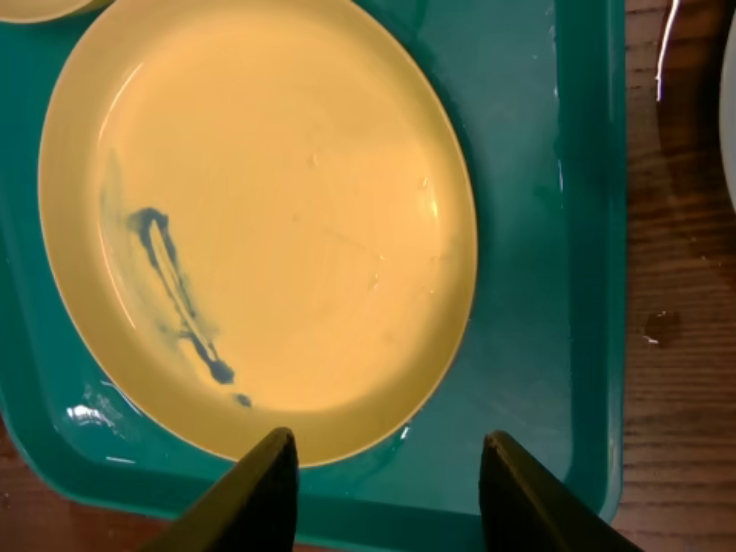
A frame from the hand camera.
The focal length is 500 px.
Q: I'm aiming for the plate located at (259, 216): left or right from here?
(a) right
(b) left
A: b
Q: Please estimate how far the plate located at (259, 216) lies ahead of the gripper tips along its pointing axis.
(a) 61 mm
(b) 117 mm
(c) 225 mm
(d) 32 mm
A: b
